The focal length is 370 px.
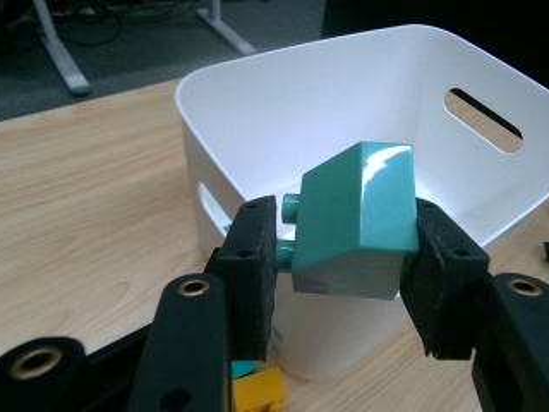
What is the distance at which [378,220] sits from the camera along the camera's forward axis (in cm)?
8.7

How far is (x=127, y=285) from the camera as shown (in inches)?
11.61

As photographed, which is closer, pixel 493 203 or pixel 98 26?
pixel 493 203

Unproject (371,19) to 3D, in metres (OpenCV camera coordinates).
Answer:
(0.326, -0.626, 1.229)

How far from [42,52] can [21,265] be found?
1.66 meters

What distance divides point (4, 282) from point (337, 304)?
261 mm

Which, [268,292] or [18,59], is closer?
[268,292]

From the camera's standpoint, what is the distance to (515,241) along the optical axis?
1.202 ft

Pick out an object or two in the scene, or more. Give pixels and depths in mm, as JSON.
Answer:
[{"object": "teal toy block", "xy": [354, 220], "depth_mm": 88}, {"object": "white plastic bin", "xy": [295, 110], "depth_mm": 304}]

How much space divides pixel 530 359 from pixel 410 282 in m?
0.04

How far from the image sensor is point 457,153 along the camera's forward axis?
0.35 m

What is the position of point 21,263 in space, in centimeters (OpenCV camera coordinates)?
(-19.4, 4.4, 29.8)

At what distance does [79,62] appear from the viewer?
62.57 inches

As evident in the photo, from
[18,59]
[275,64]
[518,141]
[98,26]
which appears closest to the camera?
[275,64]

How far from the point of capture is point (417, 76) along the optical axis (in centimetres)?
34.4

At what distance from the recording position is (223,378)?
0.05 metres

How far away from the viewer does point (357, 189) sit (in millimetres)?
91

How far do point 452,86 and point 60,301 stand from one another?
0.37 m
